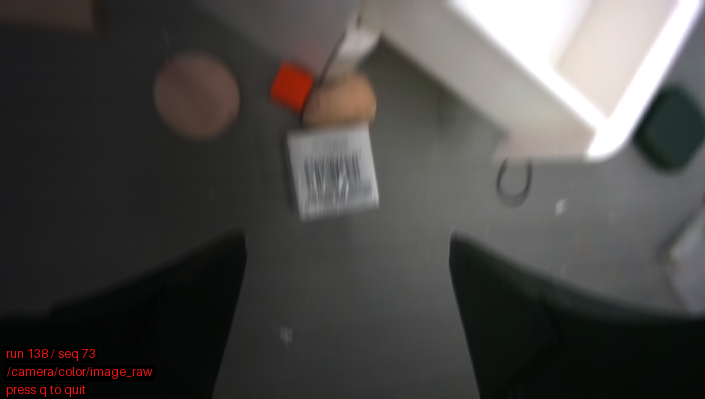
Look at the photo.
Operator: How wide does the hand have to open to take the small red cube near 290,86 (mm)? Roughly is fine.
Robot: The small red cube near 290,86: about 27 millimeters.
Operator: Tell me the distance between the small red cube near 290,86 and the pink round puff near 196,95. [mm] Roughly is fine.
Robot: ~67 millimeters
